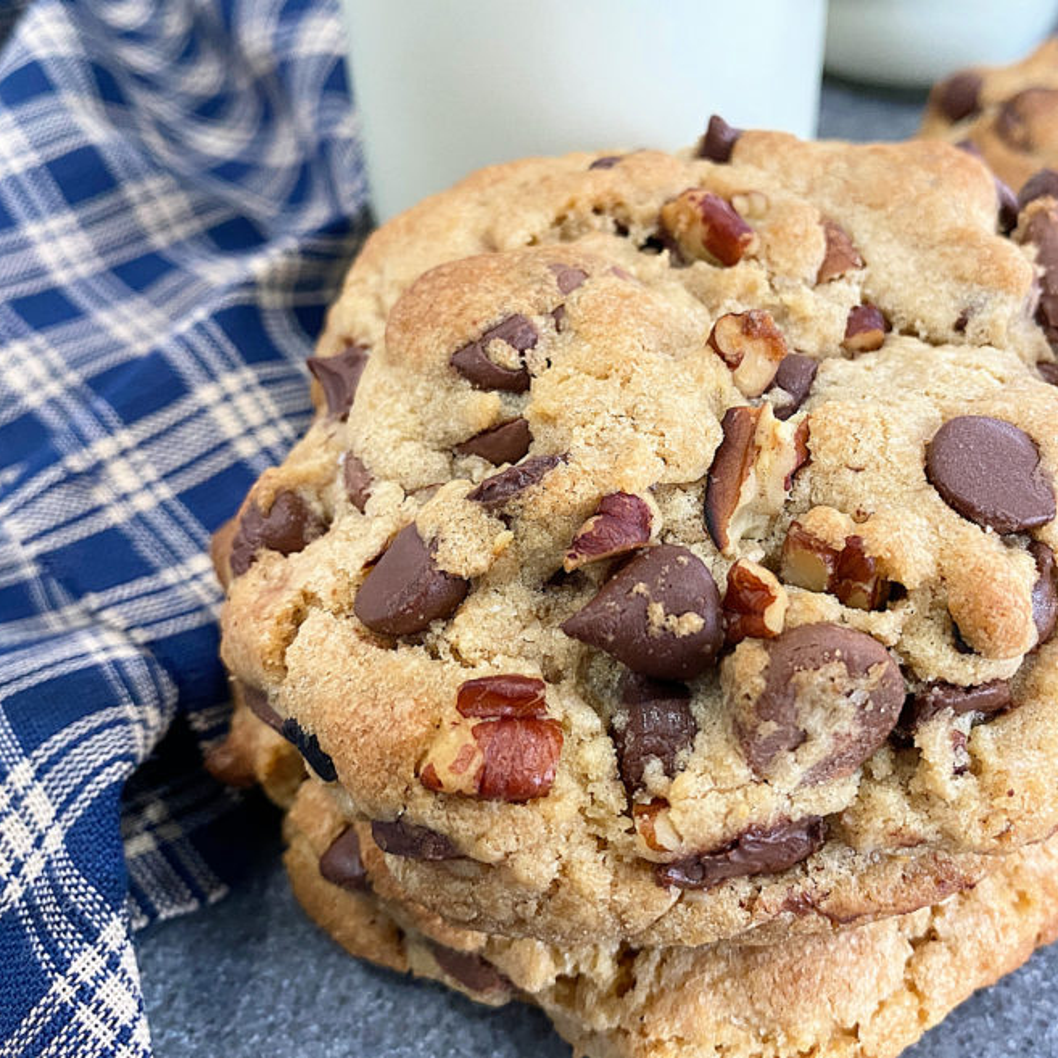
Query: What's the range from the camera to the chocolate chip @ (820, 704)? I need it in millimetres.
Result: 167
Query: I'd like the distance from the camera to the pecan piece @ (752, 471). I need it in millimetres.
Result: 180
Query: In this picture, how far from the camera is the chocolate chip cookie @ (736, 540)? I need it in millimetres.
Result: 180
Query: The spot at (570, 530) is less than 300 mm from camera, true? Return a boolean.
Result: true
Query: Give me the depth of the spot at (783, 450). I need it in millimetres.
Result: 180
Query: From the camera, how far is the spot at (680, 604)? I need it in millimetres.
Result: 169
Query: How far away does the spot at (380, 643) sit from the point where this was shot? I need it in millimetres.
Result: 181
